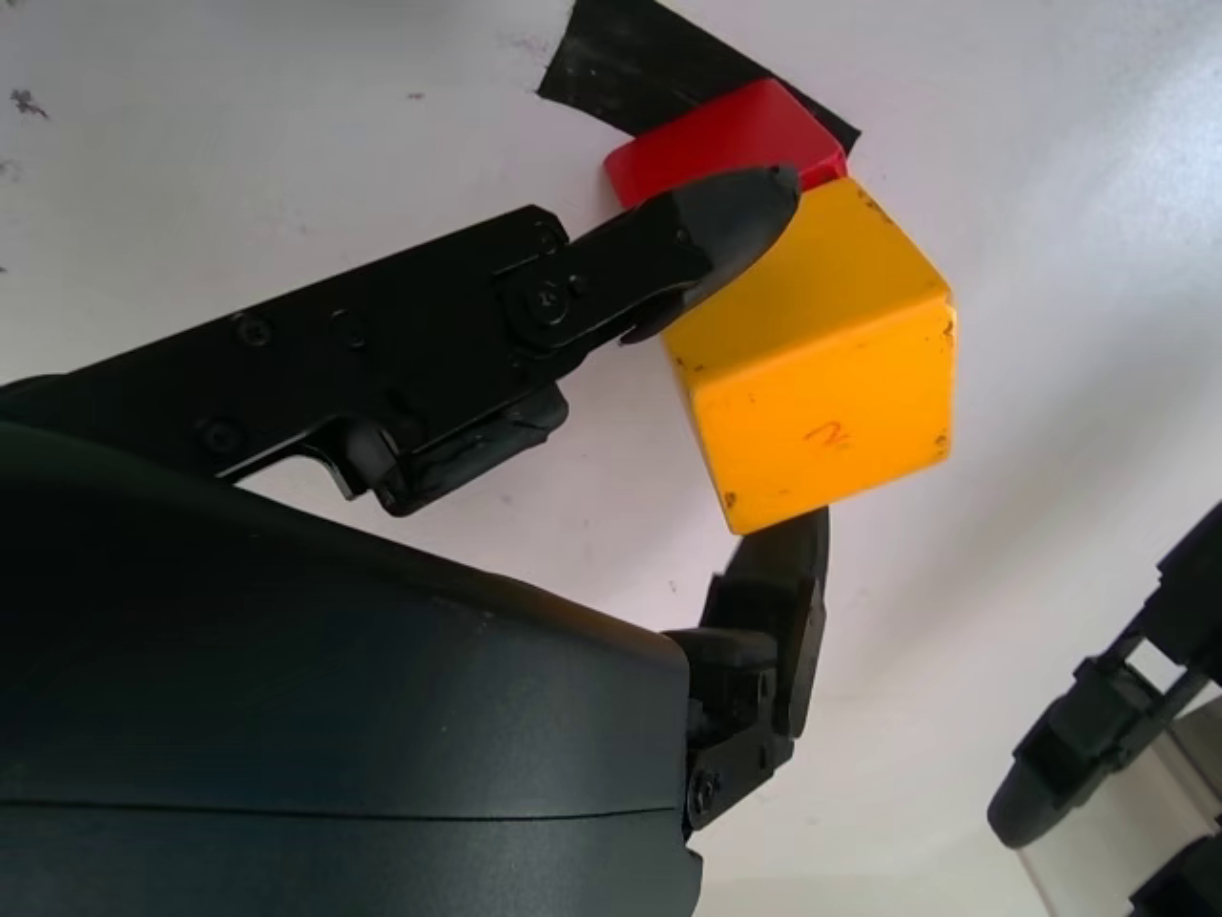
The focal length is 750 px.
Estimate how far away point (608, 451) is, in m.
0.269
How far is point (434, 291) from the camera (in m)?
0.086
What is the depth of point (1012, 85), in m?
0.203
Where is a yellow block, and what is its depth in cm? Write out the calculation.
Location: (816, 367)
Edge pixels: (687, 394), (951, 300)
Span in the image = sqrt((951 - 687)^2 + (394 - 300)^2) = 280 px
True span ≈ 4.7 cm
Distance = focal length * true span / span in the image = 750 * 4.7 / 280 = 12.6 cm
